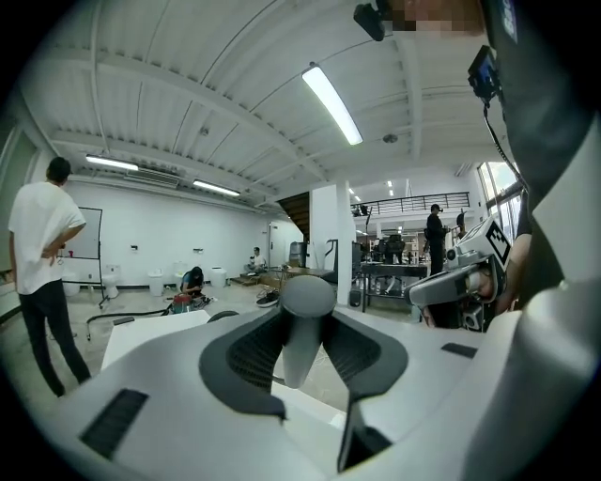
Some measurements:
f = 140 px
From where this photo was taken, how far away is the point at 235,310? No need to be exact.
2.4 m
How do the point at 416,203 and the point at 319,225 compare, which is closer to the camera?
The point at 319,225
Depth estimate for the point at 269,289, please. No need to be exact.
3.8 m
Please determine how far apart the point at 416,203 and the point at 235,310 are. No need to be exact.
9.3 m
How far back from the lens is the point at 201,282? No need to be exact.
2.6 m
